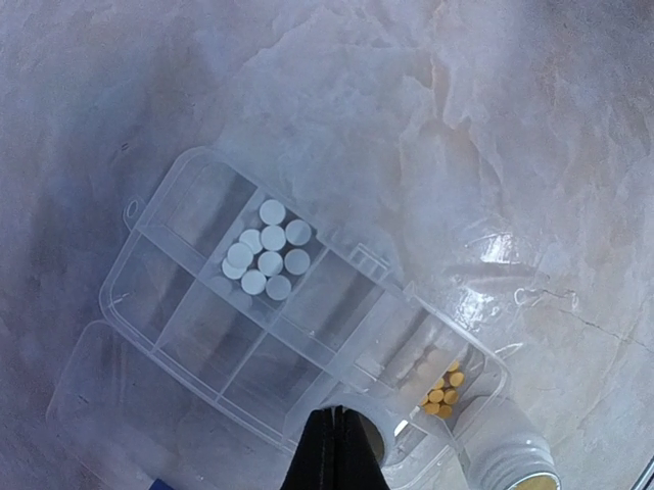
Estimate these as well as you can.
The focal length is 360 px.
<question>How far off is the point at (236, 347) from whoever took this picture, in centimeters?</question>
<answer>Approximately 12.0 centimeters</answer>
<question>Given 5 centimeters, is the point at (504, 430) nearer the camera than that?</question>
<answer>No</answer>
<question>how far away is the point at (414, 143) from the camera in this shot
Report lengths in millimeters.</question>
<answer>Approximately 116 millimeters</answer>
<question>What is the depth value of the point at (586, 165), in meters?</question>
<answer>Approximately 0.115 meters</answer>
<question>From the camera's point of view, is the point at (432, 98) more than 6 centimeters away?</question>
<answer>Yes</answer>
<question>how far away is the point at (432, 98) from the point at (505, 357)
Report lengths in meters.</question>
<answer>Approximately 0.098 meters</answer>
